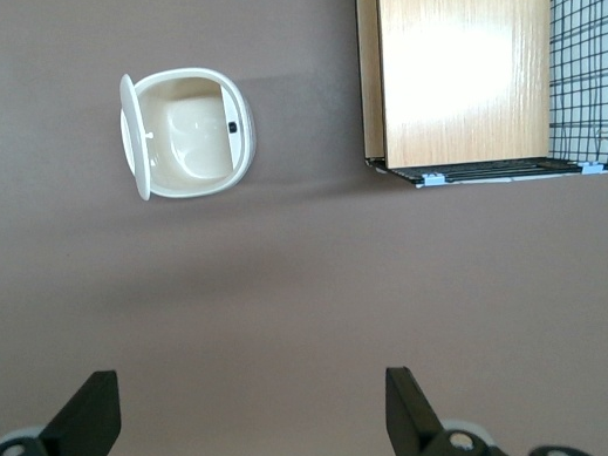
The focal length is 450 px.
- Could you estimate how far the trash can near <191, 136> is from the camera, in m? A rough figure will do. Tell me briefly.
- Looks like 0.58 m.
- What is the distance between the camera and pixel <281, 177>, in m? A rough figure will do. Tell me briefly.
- Pixel <281, 177> sits about 0.60 m away.
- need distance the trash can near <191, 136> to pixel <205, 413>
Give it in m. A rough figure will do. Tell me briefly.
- My estimate is 0.40 m.
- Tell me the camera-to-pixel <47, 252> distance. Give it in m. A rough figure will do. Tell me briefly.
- Roughly 0.62 m from the viewpoint.
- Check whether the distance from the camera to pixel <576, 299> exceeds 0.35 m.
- yes
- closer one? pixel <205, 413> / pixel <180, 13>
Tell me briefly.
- Going with pixel <180, 13>.
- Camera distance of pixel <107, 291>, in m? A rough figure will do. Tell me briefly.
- 0.63 m from the camera.
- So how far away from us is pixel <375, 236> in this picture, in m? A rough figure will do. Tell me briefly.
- Close to 0.61 m.
